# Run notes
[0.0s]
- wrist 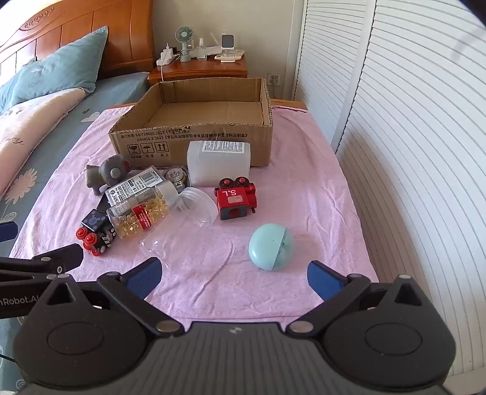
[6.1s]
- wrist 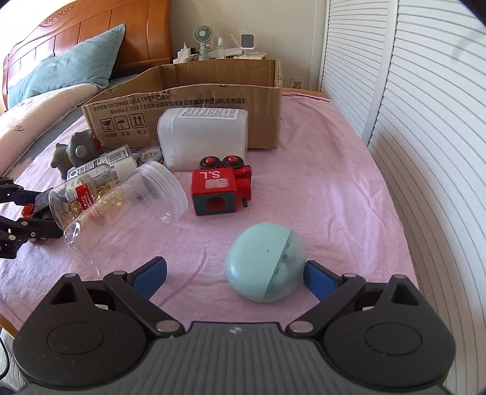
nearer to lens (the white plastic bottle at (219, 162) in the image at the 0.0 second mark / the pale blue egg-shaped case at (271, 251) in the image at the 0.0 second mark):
the pale blue egg-shaped case
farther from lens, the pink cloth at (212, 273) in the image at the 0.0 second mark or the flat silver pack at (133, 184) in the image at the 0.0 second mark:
the flat silver pack
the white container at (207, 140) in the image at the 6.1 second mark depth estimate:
20.1 cm
